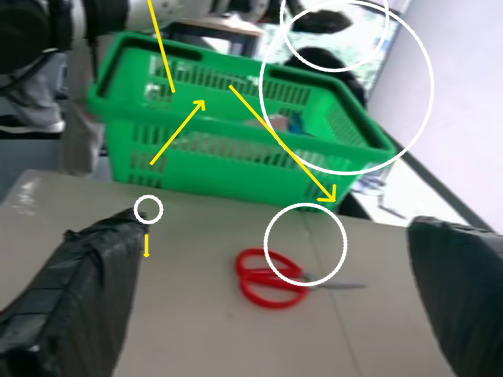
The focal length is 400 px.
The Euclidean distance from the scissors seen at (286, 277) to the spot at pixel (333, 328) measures 3 inches.
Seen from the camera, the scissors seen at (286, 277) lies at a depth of 18 inches.
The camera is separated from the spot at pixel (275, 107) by 32 inches.
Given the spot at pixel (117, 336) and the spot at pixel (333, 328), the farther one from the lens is the spot at pixel (333, 328).
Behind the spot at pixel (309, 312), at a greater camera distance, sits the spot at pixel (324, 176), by 6 inches.
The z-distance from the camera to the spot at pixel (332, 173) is 23 inches.
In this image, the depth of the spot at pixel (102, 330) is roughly 3 inches.
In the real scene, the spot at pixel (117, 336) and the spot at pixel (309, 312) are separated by 15 inches, point to point.
